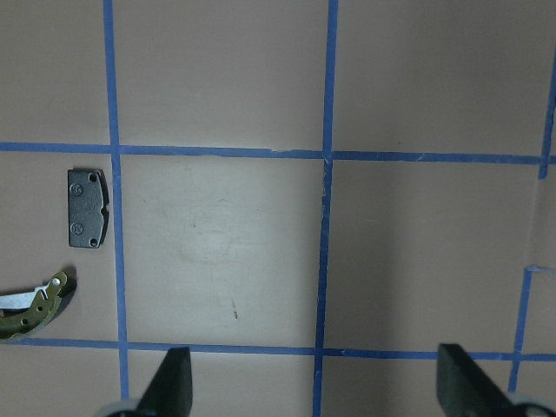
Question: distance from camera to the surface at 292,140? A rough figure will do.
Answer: 452 mm, roughly.

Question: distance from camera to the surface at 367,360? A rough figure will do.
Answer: 496 mm, roughly.

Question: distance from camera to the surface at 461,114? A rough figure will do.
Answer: 444 mm, roughly.

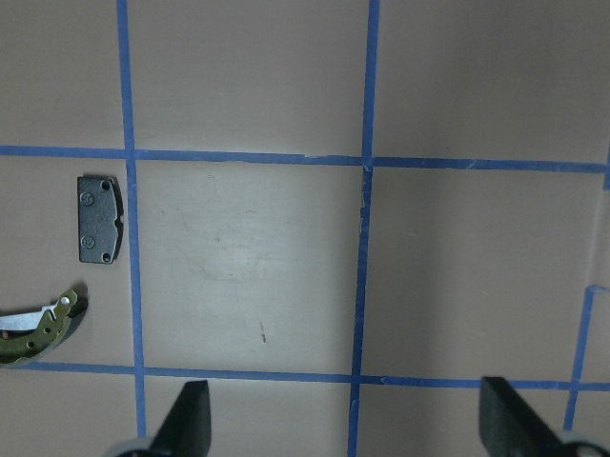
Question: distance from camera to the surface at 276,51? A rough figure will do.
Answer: 427 mm, roughly.

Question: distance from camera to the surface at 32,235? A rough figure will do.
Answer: 467 mm, roughly.

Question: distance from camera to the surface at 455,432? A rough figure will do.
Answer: 501 mm, roughly.

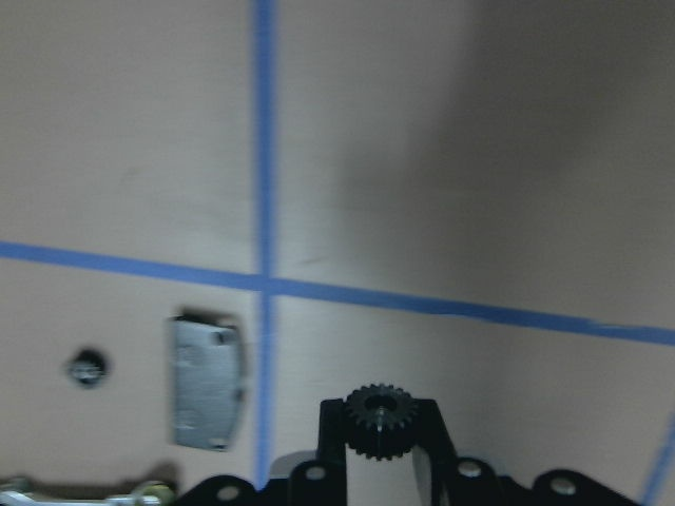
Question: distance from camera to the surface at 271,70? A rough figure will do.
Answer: 227 mm, roughly.

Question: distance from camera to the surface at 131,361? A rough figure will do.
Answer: 293 mm, roughly.

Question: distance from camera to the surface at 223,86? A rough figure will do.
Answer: 231 mm, roughly.

